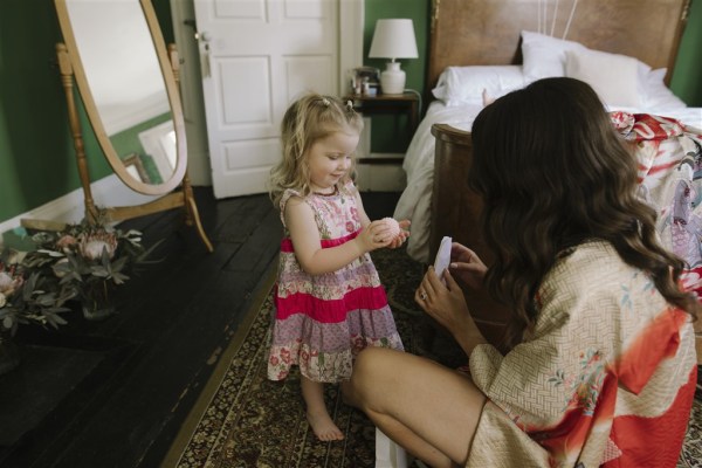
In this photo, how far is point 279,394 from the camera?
1624 millimetres

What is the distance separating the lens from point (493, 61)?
138 inches

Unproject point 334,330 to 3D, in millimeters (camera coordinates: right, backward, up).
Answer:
(-47, -1326, -266)

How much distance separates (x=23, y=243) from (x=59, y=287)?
20.4 inches

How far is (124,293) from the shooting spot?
2.27 metres

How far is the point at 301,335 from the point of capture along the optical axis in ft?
4.59

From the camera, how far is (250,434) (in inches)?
57.2

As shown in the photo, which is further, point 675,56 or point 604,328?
point 675,56

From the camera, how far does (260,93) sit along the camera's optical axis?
345cm

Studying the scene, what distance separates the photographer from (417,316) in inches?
81.2

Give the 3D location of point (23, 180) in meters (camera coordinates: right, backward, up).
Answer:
(-1.65, -2.43, 0.27)

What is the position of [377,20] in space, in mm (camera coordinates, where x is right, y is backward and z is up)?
(188, -3449, 1528)

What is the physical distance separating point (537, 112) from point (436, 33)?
9.65 feet

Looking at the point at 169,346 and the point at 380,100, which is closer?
the point at 169,346

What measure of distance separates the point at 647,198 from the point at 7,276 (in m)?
2.02

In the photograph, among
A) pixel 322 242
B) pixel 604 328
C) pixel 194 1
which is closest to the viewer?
pixel 604 328

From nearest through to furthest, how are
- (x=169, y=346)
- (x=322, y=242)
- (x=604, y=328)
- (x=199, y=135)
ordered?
(x=604, y=328) → (x=322, y=242) → (x=169, y=346) → (x=199, y=135)

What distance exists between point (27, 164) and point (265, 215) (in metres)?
1.37

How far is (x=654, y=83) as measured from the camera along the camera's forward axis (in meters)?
3.29

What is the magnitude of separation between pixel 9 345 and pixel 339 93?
2.63 metres

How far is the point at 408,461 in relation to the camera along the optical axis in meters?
1.24

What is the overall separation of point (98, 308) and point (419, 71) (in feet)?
8.90

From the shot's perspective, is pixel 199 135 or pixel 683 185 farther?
pixel 199 135
